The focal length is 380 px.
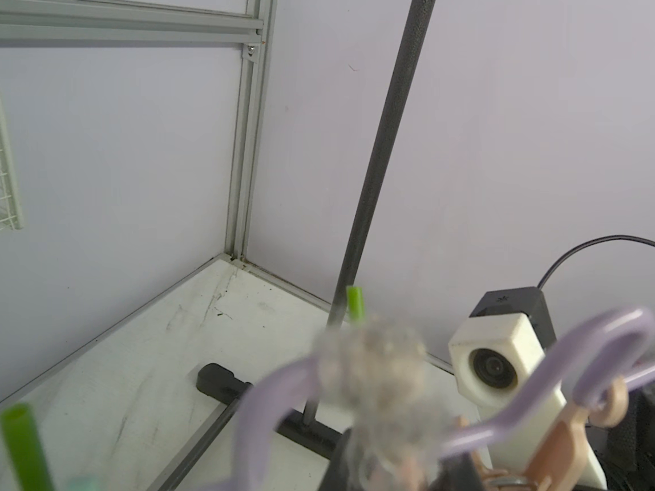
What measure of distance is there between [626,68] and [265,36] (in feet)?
1.710

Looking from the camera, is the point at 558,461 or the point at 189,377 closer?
the point at 558,461

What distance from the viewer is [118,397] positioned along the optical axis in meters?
0.540

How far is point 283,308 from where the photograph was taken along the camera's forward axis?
2.336 feet

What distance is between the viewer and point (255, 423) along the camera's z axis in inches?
3.28

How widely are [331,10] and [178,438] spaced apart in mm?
574

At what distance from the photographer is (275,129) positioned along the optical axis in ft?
2.288

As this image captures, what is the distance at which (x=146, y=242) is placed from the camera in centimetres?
63.5

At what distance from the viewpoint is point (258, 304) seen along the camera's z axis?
70.9 centimetres

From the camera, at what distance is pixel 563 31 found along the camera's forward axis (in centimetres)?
43.7

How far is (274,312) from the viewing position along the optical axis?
0.701 meters

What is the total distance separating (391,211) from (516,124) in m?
0.243

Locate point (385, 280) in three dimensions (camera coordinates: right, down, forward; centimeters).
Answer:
(11.5, 6.2, 72.0)

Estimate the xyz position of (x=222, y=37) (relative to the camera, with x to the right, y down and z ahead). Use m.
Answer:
(-0.137, -0.270, 0.562)

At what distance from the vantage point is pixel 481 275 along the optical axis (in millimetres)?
625

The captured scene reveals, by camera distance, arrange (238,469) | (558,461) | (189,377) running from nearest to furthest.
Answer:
(238,469)
(558,461)
(189,377)

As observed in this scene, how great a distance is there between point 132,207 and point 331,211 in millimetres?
297

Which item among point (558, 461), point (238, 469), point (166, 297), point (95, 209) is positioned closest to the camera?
point (238, 469)

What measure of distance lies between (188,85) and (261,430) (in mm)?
575

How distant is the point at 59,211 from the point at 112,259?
4.30 inches

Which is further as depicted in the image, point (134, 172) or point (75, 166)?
point (134, 172)

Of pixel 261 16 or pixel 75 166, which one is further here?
pixel 261 16

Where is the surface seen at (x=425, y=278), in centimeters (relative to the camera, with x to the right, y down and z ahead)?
(18.1, 5.5, 67.7)
